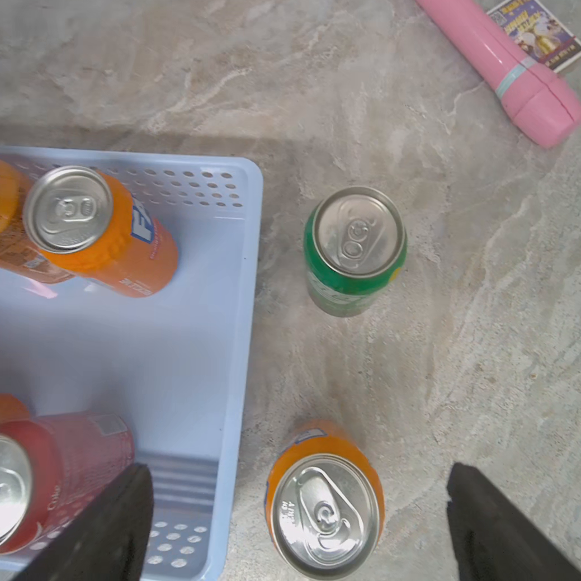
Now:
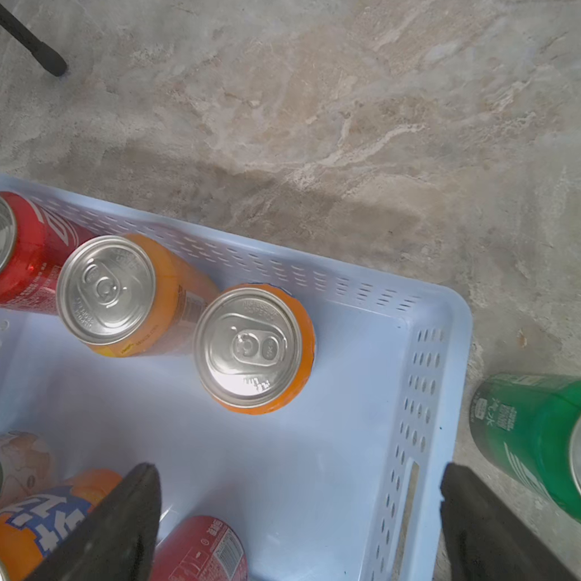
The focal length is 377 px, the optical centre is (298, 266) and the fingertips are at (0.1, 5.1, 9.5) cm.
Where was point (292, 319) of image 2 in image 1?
[104, 185]
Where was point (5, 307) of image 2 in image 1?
out of view
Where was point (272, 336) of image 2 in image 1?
[87, 198]
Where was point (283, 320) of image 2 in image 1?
[97, 186]
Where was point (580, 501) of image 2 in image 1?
[323, 265]
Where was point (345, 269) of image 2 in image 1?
[163, 160]
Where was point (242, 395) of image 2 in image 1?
[66, 247]
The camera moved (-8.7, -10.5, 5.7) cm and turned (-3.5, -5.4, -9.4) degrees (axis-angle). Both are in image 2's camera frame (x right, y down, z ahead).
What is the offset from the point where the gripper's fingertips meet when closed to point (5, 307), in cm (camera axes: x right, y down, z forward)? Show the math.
Match in image 1: out of view, so can't triangulate
Depth by eye ≈ 22.7 cm
Right of the camera ≈ -17.7 cm
Down from the camera ≈ 2.2 cm
From the fingertips = (right, down, depth) − fingertips = (-17.7, 2.2, 22.7) − (0.1, 5.1, 9.5) = (-17.8, -2.9, 13.2) cm
Is that point where the fingertips would close? no
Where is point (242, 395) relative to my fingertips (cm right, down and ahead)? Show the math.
Match in image 1: (66, 247)
Lens distortion: small
Without the rotation = (66, 247) rotated by (3.5, 5.4, 9.4) degrees = (118, 192)
Parallax in y = 192 − 395 = -203 px
Pixels from centre = 192 − 266 = -74 px
Depth = (focal length × move down − pixels from centre × move ahead) / parallax = (377 × (-10.5) − (-74) × 5.7) / (-203) = (-3958.5 − (-421.8)) / (-203) = -3536.7 / (-203) = 17.4 cm
Right of the camera ≈ -2.6 cm
Down from the camera ≈ 5.5 cm
From the fingertips = (right, down, depth) − fingertips = (-2.6, 5.5, 17.4) − (0.1, 5.1, 9.5) = (-2.7, 0.4, 7.9) cm
Is that point where the fingertips would close? no
